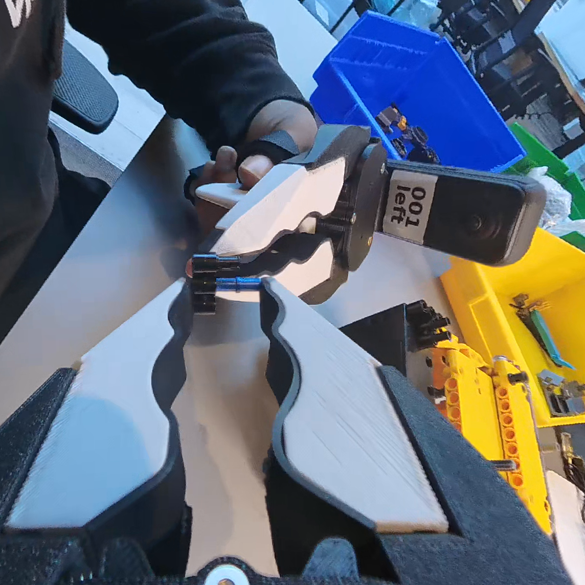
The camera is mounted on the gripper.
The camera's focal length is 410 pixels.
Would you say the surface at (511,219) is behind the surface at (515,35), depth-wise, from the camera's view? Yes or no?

no

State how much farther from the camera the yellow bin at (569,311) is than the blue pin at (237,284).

0.541 m

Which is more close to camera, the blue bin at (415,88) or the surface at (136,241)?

the surface at (136,241)

